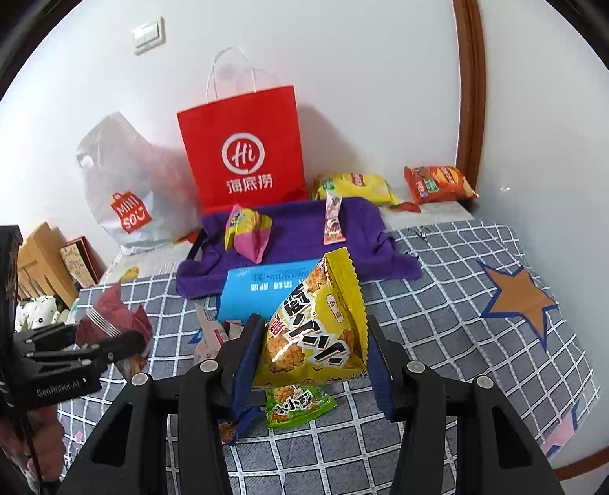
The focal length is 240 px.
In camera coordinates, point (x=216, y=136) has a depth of 397 mm.
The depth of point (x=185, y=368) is 251 mm.
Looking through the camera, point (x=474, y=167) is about 530 mm away.
